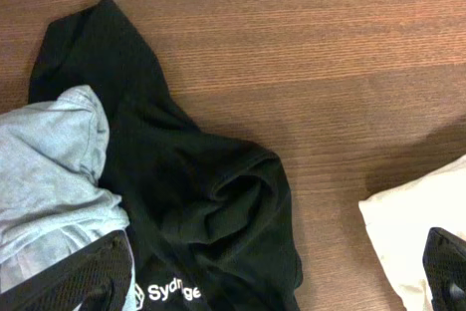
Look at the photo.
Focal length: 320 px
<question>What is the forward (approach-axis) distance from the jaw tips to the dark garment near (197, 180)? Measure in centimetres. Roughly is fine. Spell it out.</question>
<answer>Fifteen centimetres.</answer>
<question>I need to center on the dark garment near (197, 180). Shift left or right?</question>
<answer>Left.</answer>
